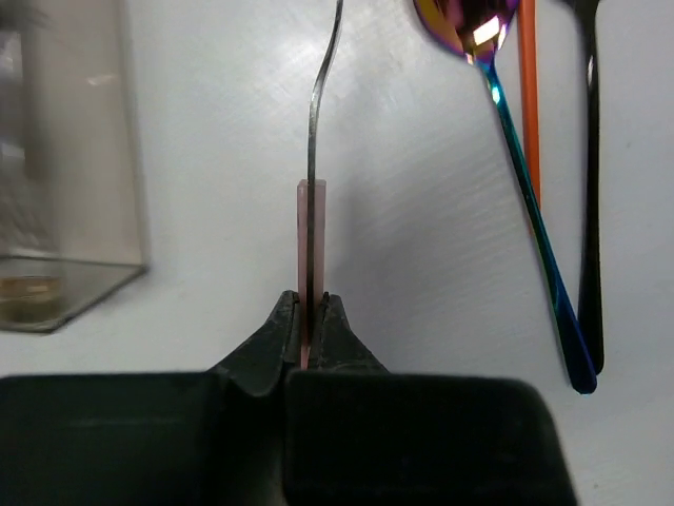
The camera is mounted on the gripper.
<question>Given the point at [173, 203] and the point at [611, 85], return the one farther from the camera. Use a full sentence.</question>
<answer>Between the point at [173, 203] and the point at [611, 85], the more distant from the lens is the point at [173, 203].</answer>
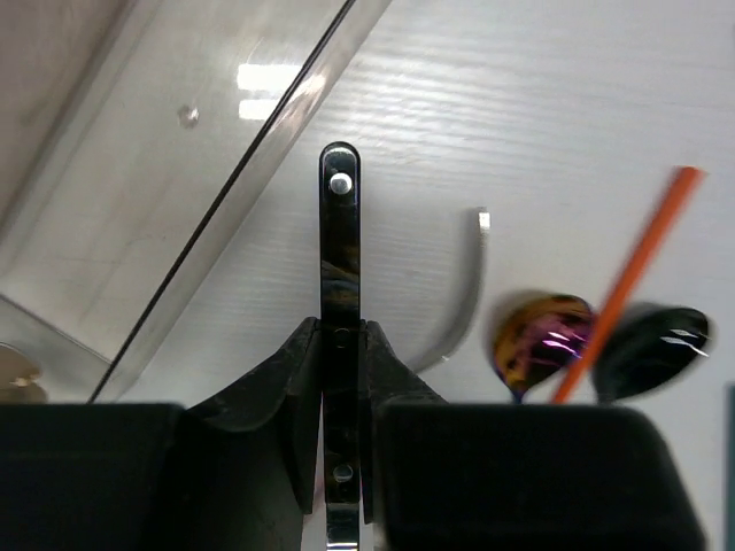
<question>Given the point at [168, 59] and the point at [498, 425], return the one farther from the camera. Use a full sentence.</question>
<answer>Between the point at [168, 59] and the point at [498, 425], the more distant from the lens is the point at [168, 59].</answer>
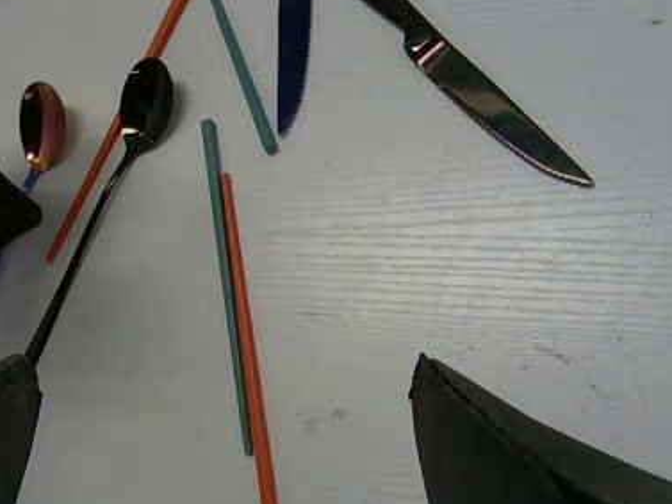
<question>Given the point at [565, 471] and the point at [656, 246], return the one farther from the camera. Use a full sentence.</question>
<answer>Between the point at [565, 471] and the point at [656, 246], the more distant from the lens is the point at [656, 246].</answer>
